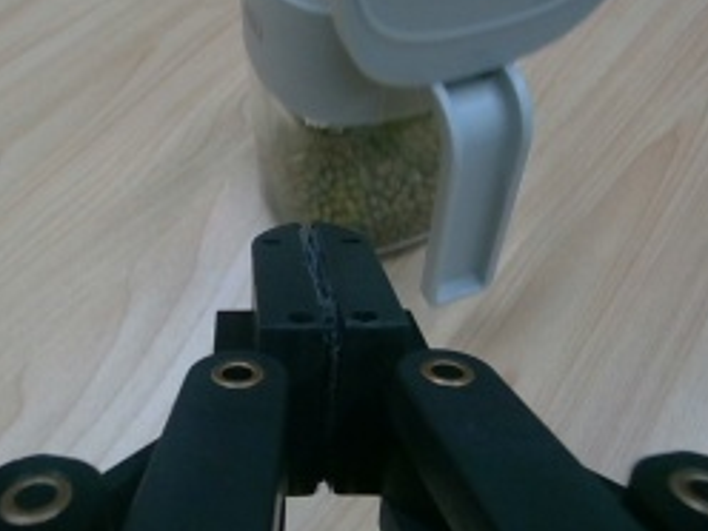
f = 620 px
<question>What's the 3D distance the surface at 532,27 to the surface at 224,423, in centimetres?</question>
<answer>Somewhere around 12.3 centimetres.</answer>
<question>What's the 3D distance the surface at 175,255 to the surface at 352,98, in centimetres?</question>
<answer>Somewhere around 10.2 centimetres.</answer>
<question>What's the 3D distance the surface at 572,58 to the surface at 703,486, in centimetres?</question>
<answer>Somewhere around 28.6 centimetres.</answer>
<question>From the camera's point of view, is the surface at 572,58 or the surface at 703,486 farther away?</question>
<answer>The farther one is the surface at 572,58.</answer>
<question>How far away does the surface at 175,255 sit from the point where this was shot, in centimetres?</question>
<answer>About 23.5 centimetres.</answer>
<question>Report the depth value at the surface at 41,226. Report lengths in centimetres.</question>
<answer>24.1 centimetres from the camera.</answer>
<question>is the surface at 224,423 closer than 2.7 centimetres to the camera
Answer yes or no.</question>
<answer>no</answer>
